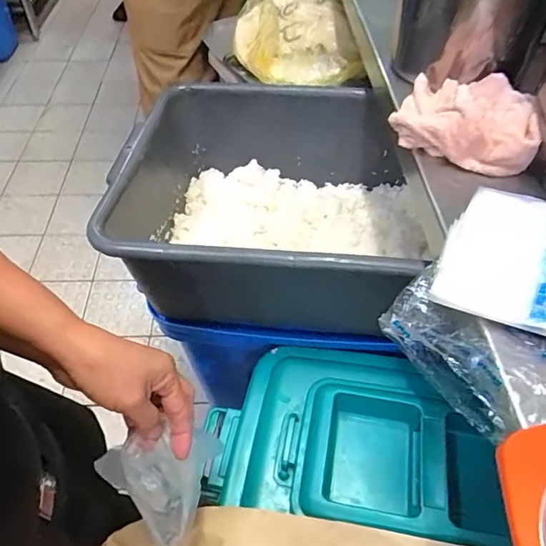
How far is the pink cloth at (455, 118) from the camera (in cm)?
50.9
